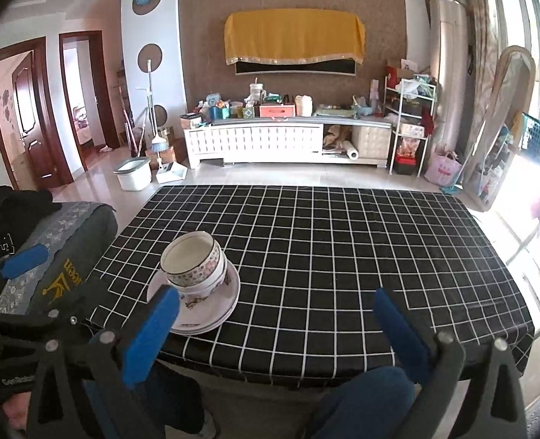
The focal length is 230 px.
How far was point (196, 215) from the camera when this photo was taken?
0.65 metres

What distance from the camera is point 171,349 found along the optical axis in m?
0.33

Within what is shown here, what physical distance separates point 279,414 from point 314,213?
606 millimetres

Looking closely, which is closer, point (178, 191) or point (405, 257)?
point (405, 257)

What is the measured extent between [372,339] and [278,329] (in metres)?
0.17

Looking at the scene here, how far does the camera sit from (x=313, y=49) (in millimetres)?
1483

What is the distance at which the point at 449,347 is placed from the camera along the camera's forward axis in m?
0.06

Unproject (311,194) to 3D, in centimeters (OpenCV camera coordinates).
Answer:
(12.9, -7.8, 71.0)

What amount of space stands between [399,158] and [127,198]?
226.4 centimetres

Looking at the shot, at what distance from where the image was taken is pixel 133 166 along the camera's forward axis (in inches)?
65.16

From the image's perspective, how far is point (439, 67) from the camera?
1.19 m

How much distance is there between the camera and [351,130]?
6.245 ft

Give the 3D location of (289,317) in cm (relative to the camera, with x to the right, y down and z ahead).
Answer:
(3.4, 17.2, 38.5)

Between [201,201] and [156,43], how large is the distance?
199.8 centimetres

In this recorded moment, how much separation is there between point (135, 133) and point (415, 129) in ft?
8.47

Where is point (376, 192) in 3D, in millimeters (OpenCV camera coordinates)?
(352, -89, 706)

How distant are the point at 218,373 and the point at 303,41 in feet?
6.74

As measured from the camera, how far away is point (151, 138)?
1790 mm

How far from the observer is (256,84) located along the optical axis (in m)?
1.65

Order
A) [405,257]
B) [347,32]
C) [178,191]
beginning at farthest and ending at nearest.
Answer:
[347,32] > [178,191] > [405,257]

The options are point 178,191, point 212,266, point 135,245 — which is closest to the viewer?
point 212,266

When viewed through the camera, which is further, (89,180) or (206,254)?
(89,180)

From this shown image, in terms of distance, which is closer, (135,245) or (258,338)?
(258,338)
